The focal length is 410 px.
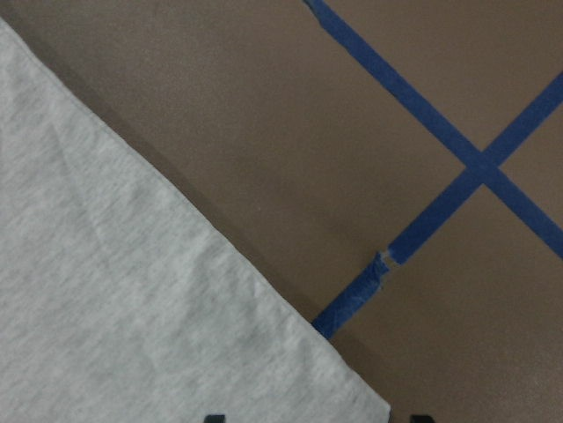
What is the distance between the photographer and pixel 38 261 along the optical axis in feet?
0.57

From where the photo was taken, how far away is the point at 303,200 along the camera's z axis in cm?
18.2

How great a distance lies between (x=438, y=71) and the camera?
0.634ft

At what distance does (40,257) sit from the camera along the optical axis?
174 millimetres

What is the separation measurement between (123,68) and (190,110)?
3.9 cm

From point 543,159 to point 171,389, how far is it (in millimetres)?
192

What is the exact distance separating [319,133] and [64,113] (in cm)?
11.5

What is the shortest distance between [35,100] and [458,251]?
0.660 ft

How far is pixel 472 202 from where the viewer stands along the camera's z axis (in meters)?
0.18

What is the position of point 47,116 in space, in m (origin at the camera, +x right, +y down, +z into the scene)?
(-0.106, -0.042, 0.183)

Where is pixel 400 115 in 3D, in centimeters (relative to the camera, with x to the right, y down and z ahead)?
(5.5, -4.4, 18.9)

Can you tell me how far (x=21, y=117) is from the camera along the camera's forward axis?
7.24 inches

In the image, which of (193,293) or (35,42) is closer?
(193,293)

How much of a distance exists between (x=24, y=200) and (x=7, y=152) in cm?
2.4

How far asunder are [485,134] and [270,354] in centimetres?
13.8

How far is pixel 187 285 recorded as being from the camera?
171mm

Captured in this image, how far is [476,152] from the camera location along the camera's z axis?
0.611 ft

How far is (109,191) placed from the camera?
7.00 inches

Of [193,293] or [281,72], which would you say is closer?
[193,293]

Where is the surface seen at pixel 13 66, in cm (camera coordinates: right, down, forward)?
(-12.3, -6.6, 18.5)
